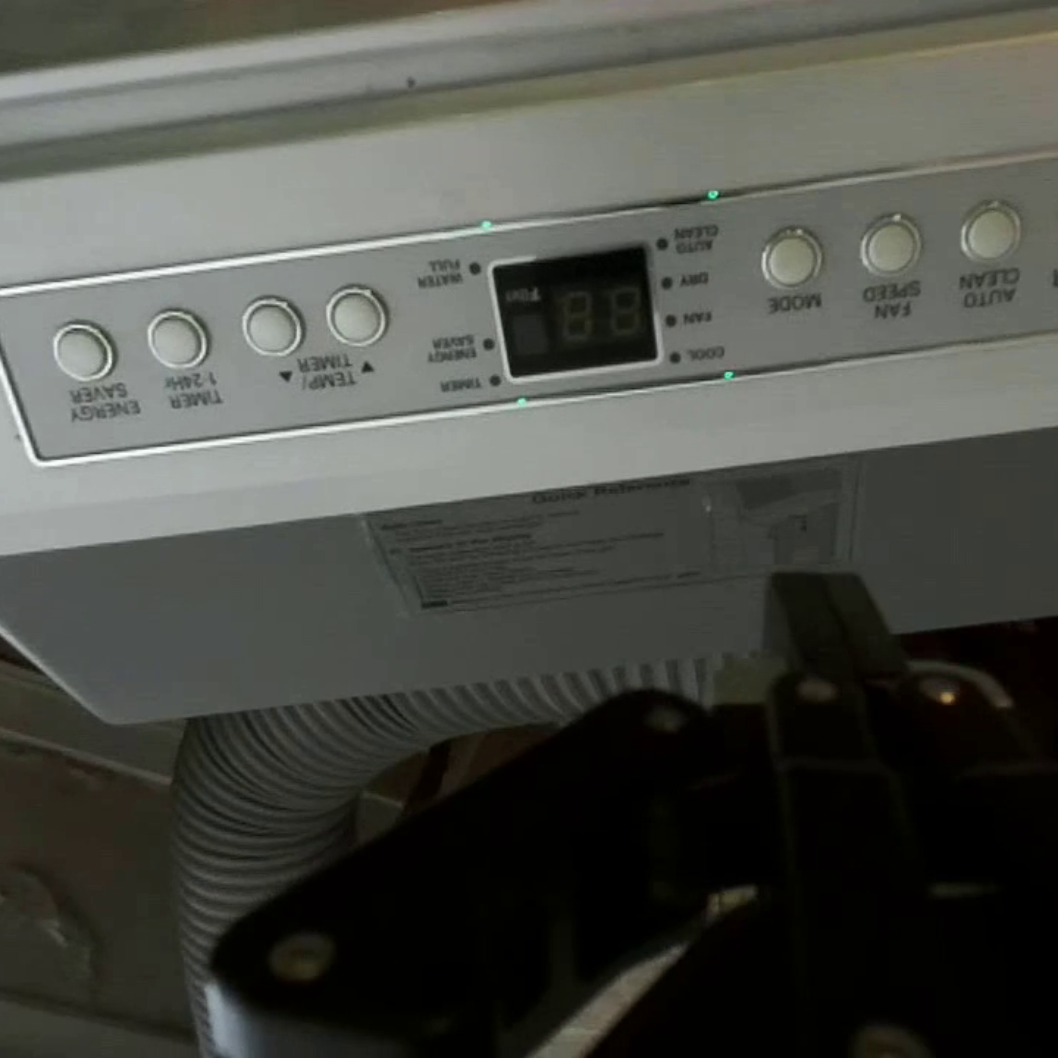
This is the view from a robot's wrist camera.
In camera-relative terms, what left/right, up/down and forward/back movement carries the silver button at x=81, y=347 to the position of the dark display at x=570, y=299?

Right 13.0 centimetres / up 1.2 centimetres / back 0.4 centimetres.

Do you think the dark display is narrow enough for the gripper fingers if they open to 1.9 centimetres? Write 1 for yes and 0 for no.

0

